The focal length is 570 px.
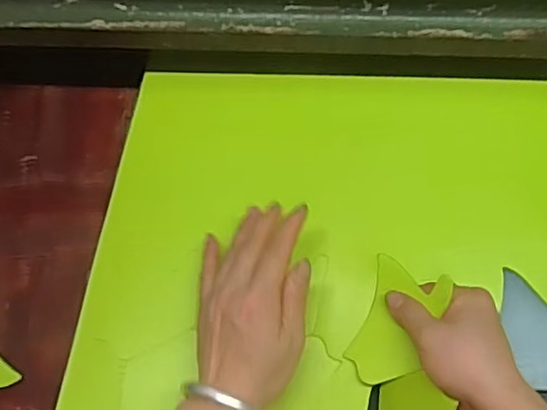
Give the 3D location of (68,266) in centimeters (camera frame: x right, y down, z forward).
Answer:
(-17.6, 5.8, 51.1)

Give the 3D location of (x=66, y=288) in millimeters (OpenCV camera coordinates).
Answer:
(-176, 76, 501)

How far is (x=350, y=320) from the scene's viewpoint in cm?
43.2

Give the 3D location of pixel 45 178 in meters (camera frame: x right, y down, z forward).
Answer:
(-0.203, -0.018, 0.545)

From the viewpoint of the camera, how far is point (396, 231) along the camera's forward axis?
45.6cm

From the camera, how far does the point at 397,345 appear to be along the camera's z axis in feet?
1.355

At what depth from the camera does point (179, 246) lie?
1.514ft

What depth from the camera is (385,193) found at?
465 millimetres

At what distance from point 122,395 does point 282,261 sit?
0.539 ft

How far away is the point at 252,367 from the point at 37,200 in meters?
0.285

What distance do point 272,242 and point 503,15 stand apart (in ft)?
0.822

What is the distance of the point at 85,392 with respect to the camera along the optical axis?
1.414ft

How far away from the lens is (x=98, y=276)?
47.1 cm

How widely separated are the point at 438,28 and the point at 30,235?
1.264 ft

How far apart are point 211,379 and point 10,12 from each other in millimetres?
327

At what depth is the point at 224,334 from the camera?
377 mm

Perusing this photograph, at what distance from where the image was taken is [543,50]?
460 millimetres
